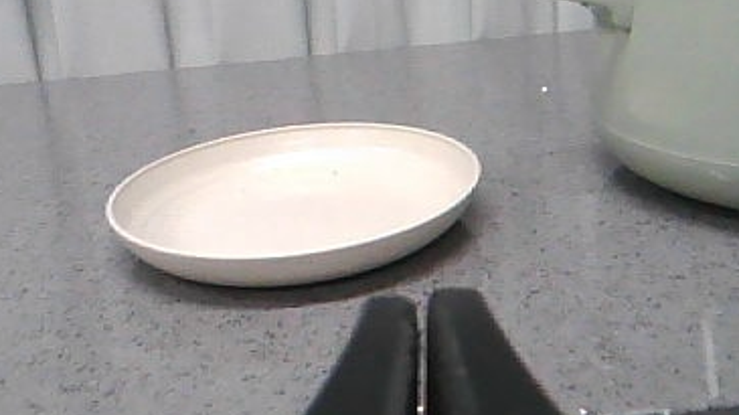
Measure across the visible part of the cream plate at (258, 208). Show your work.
Actual size ≈ 18.6 cm
Opposite edges: (108, 222), (477, 189)
Size in the image = √((477 - 108)² + (222 - 189)²) = 370 px
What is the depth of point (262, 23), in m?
0.950
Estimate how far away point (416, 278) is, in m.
0.474
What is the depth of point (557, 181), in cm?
58.5
